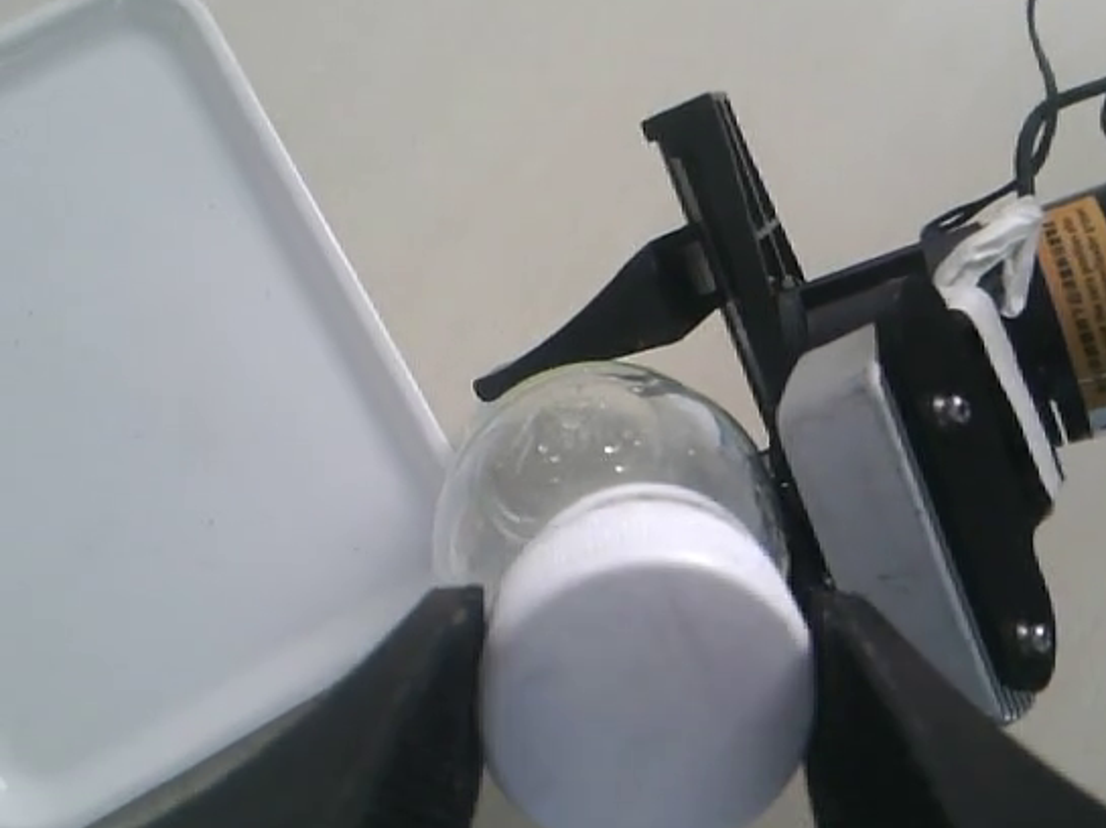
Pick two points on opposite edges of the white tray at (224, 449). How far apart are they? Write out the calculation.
Physical span ≈ 24.9 cm
Opposite edges: (223, 43), (223, 745)
Apparent span = 745 - 43 = 702 px
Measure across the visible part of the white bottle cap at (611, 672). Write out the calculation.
Physical span ≈ 3.5 cm
Opposite edges: (484, 672), (810, 672)
Apparent span = 810 - 484 = 326 px
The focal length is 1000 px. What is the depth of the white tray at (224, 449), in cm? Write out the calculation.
Depth = focal length × physical span / apparent span = 1000 × 24.9 / 702 = 35.5 cm
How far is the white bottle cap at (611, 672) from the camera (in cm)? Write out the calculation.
Depth = focal length × physical span / apparent span = 1000 × 3.5 / 326 = 10.7 cm
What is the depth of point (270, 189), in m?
0.364
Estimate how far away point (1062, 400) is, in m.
0.224
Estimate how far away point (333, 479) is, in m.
0.352
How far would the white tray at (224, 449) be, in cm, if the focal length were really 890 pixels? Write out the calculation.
Depth = focal length × physical span / apparent span = 890 × 24.9 / 702 = 31.6 cm
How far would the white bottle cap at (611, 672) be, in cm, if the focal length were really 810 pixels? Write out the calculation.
Depth = focal length × physical span / apparent span = 810 × 3.5 / 326 = 8.7 cm
